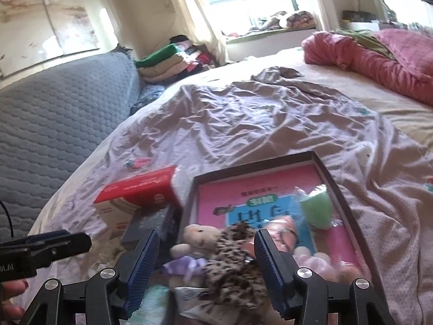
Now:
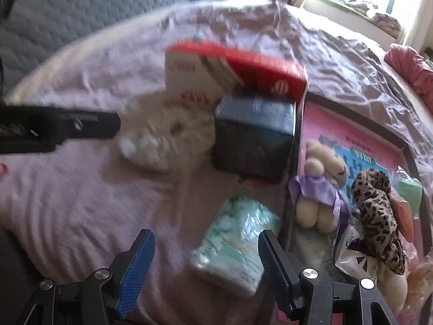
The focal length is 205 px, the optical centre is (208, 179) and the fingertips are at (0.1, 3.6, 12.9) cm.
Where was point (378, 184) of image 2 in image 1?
[236, 235]
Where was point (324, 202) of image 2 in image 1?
[180, 273]
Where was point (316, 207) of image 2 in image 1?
[179, 278]
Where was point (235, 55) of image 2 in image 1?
[129, 189]
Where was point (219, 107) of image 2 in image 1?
[124, 235]
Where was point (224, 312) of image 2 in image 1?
out of view
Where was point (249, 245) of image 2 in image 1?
[146, 312]
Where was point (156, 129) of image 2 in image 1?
[105, 257]
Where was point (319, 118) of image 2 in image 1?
[213, 192]
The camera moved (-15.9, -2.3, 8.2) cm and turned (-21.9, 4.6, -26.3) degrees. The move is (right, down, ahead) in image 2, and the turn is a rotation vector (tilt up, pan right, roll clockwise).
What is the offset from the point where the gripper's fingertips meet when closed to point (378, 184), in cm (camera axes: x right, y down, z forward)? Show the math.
Same point in image 1: (236, 235)
Lens distortion: too large to triangulate
Estimated depth ≈ 14.6 cm
Right of the camera ≈ 16.2 cm
Down from the camera ≈ 0.5 cm
Offset = (right, down, depth) - fingertips = (16.2, 0.5, 14.6) - (0.1, 3.6, 12.9) = (16.1, -3.1, 1.7) cm
Between the fingers? no
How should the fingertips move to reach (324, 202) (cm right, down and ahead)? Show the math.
Same point in image 1: (180, 273)
Lens distortion: too large to triangulate
Estimated depth ≈ 13.8 cm
Right of the camera ≈ 8.9 cm
Down from the camera ≈ 1.7 cm
Offset = (right, down, depth) - fingertips = (8.9, 1.7, 13.8) - (0.1, 3.6, 12.9) = (8.8, -1.9, 0.9) cm
Between the fingers? no
